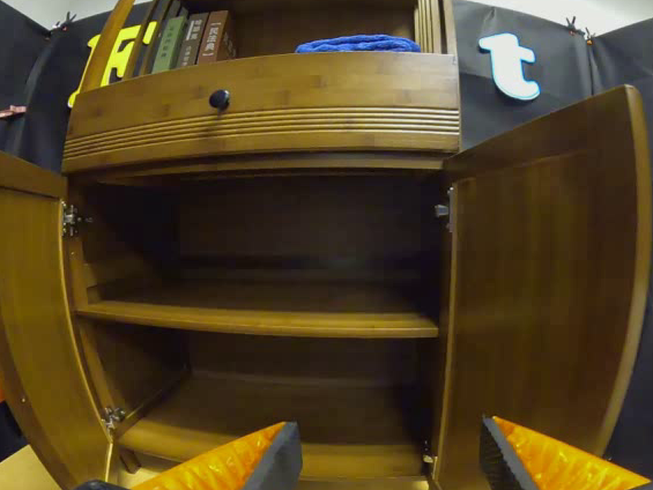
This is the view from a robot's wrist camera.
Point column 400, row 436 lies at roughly 59.5 cm from the camera.
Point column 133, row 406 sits 57.6 cm from the camera.
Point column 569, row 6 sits 89.9 cm from the camera.
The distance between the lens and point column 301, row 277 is 79.3 cm.
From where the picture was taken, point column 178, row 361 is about 80.4 cm away.
